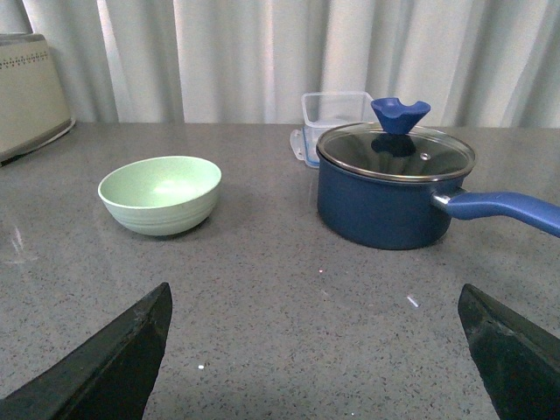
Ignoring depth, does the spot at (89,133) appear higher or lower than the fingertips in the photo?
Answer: higher
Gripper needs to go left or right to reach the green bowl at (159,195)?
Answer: left
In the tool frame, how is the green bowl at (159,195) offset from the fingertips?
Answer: left by 16.4 cm, then down by 13.4 cm, then forward by 32.3 cm
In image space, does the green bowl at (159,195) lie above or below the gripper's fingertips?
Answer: above
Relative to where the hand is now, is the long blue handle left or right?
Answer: right
